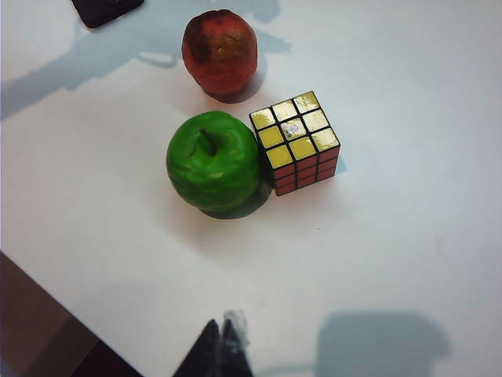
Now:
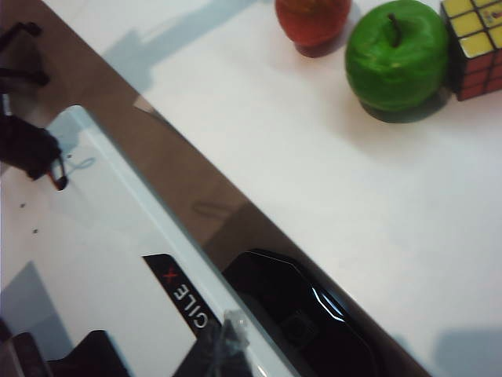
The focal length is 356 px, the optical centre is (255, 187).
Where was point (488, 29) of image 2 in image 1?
[288, 142]
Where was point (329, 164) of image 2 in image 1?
[166, 266]
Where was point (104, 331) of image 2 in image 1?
out of view
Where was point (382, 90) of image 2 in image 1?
[204, 198]
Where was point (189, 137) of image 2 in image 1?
[3, 243]
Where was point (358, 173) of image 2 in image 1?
[195, 274]
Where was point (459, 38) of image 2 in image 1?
[266, 150]
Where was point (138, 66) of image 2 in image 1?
out of view
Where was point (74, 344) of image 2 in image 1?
out of view
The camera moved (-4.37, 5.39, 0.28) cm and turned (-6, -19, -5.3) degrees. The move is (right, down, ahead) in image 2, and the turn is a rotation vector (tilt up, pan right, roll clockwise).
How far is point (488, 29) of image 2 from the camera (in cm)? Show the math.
In image 1: (288, 142)
Lens distortion: small
Corrected for the turn = (288, 142) rotated by (6, 19, 5.3) degrees = (424, 107)
Shift in y = 107 - 29 = 78 px
Pixels from centre = 107 - 187 = -80 px
Depth = (focal length · move down - pixels from centre · move ahead) / shift = (356 · 5.39 - (-80) · 0.28) / 78 = (1918.84 - (-22.4)) / 78 = 1941.24 / 78 = 24.9 cm
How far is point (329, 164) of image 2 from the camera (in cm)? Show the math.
In image 1: (166, 266)
Lens distortion: small
Corrected for the turn = (166, 266) rotated by (6, 19, 5.3) degrees = (281, 223)
Shift in y = 223 - 164 = 59 px
Pixels from centre = 223 - 187 = 36 px
Depth = (focal length · move down - pixels from centre · move ahead) / shift = (356 · 5.39 - 36 · 0.28) / 59 = (1918.84 - 10.08) / 59 = 1908.76 / 59 = 32.4 cm
